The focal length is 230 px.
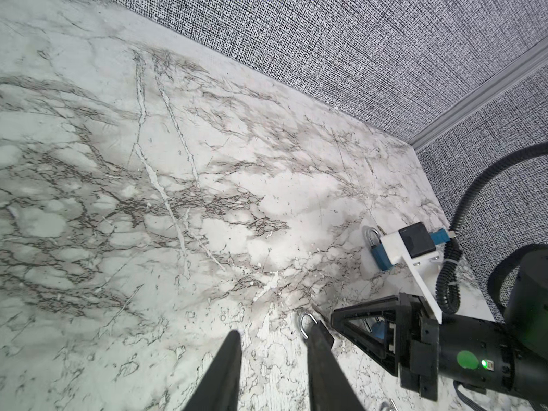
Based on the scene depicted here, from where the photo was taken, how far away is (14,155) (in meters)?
0.204

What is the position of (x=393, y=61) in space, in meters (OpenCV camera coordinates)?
(0.284, -0.318, 0.554)

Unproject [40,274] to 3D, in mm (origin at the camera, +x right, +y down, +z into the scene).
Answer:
(-183, 51, 179)

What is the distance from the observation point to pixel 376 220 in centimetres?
45.6

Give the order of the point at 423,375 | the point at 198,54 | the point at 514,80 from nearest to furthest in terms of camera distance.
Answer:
the point at 423,375 < the point at 198,54 < the point at 514,80

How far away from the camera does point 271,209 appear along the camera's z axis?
0.330 meters

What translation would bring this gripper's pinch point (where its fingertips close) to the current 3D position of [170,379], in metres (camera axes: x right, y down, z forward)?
(-0.086, 0.084, 0.097)

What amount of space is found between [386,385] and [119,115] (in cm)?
46.1

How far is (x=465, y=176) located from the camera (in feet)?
2.214

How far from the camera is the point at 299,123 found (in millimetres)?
467

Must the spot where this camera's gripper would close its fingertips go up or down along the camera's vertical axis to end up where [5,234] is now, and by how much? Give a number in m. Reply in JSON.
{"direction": "up", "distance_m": 0.032}

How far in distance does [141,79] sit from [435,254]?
40.6cm

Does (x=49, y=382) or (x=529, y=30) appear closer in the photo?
(x=49, y=382)

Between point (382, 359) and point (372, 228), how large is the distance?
0.221 metres

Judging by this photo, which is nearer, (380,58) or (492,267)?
(380,58)

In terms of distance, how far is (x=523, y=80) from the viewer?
1.974ft

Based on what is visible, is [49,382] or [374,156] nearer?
[49,382]

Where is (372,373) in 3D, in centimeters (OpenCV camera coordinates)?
(12.8, 20.5, 29.5)

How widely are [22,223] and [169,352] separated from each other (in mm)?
156

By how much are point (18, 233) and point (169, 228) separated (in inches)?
4.39

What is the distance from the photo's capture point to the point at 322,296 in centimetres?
30.8

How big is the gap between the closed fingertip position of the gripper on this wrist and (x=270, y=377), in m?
0.177

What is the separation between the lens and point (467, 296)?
0.514 m

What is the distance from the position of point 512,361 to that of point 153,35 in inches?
22.08

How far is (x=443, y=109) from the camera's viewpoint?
2.308 ft

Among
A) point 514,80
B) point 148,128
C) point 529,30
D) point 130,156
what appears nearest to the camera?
point 130,156

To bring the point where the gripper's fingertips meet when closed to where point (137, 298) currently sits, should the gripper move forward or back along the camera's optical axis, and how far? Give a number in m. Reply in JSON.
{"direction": "forward", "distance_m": 0.110}
